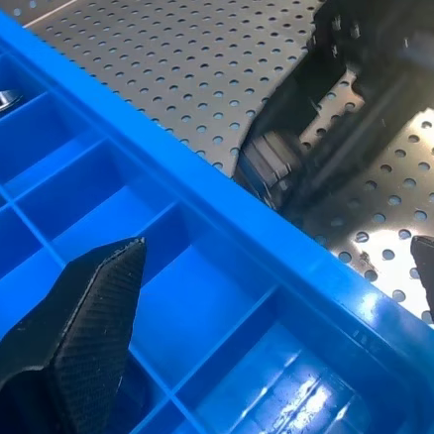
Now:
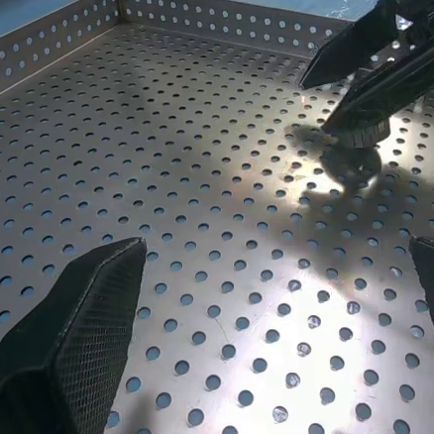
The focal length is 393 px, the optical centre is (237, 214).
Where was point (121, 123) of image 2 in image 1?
out of view
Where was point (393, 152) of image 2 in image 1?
out of view
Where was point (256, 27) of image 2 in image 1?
out of view
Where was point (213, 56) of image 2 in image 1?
out of view
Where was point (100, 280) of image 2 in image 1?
on the gripper
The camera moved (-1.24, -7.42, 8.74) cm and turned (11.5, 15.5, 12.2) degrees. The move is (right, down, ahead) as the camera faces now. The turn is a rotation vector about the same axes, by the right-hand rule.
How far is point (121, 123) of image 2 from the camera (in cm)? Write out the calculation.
Match in image 1: out of view, so can't triangulate
Depth ≈ 29.6 cm
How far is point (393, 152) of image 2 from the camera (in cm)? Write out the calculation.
Match in image 1: out of view, so can't triangulate
Depth ≈ 27.4 cm
